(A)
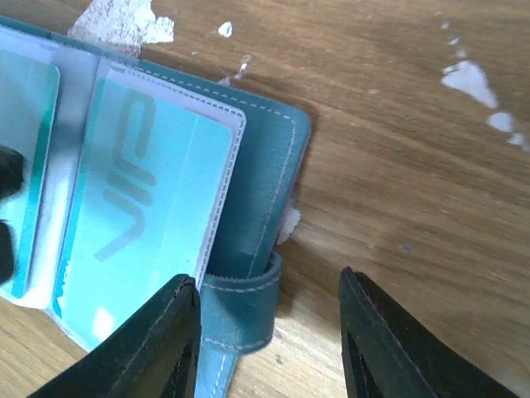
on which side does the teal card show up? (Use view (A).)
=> left
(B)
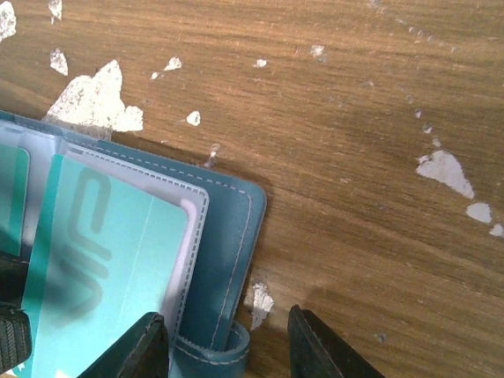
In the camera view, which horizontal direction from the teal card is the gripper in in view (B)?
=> right
